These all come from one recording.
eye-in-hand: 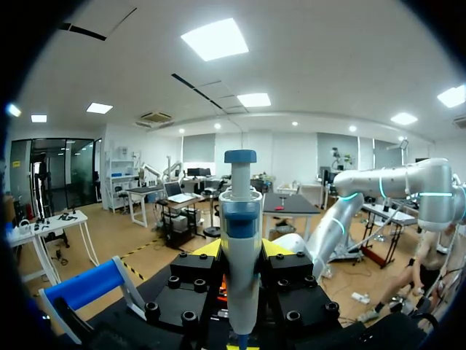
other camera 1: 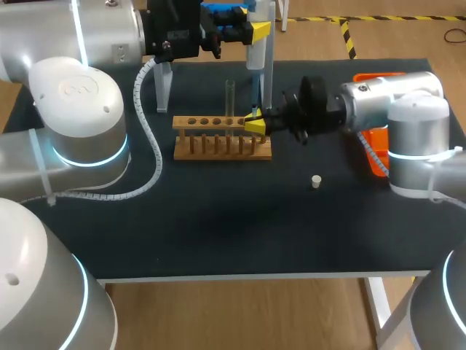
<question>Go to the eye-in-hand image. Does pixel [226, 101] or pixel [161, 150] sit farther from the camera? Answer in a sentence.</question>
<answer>Between pixel [226, 101] and pixel [161, 150], the one lying at greater depth is pixel [161, 150].</answer>
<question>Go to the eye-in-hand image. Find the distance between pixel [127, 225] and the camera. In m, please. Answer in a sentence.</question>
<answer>Pixel [127, 225] appears at a camera distance of 2.62 m.</answer>
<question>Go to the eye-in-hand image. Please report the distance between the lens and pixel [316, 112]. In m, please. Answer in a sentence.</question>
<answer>The range from the camera to pixel [316, 112] is 3.14 m.</answer>
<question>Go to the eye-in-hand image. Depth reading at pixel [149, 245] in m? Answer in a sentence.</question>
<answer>The range from the camera to pixel [149, 245] is 2.04 m.</answer>
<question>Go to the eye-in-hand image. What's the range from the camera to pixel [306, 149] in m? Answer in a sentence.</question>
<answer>The camera is separated from pixel [306, 149] by 4.83 m.</answer>
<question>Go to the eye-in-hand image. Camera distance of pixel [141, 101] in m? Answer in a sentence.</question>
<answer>From the lens, pixel [141, 101] is about 2.44 m away.</answer>
